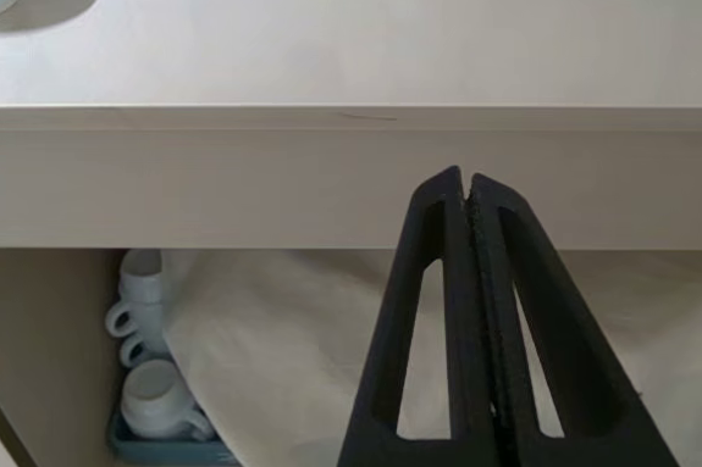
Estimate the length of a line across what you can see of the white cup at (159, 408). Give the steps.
Real size: about 8.0 cm
Edges: (134, 367), (177, 438)
Apparent size = sqrt((177 - 134)^2 + (438 - 367)^2) = 83 px
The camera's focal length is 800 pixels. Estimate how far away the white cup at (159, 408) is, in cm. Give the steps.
Distance from the camera = focal length * real size / apparent size = 800 * 8.0 / 83 = 77.1 cm
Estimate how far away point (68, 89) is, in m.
0.399
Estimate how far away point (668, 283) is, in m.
0.665
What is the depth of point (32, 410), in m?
0.630
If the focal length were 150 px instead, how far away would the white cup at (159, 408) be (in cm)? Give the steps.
Distance from the camera = focal length * real size / apparent size = 150 * 8.0 / 83 = 14.5 cm
